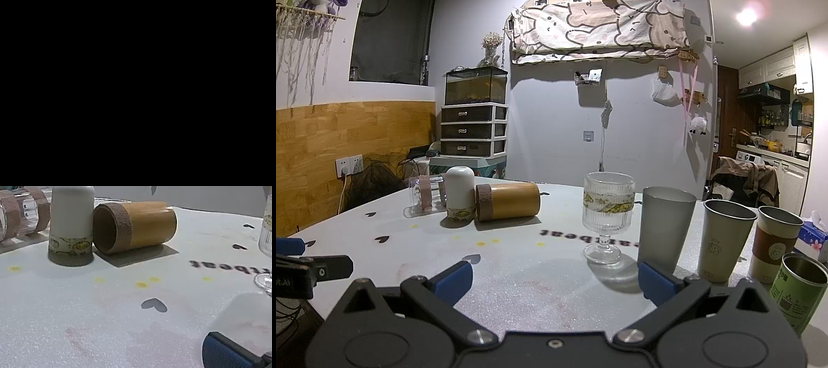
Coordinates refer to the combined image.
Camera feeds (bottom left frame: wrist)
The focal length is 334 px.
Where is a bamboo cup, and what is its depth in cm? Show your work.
Position in the image: (134, 226)
Opposite edges: (134, 202), (134, 250)
Apparent span = 250 - 202 = 48 px
Actual span ~ 6.9 cm
Depth = focal length * actual span / apparent span = 334 * 6.9 / 48 = 48.0 cm
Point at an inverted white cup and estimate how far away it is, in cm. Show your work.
Position in the image: (73, 221)
Opposite edges: (50, 221), (93, 222)
Apparent span = sqrt((93 - 50)**2 + (222 - 221)**2) = 43 px
Actual span ~ 6.0 cm
Depth = focal length * actual span / apparent span = 334 * 6.0 / 43 = 46.6 cm
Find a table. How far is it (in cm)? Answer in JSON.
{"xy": [50, 333], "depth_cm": 29.8}
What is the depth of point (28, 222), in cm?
48.2
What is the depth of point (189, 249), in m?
0.522
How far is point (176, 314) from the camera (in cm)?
34.1
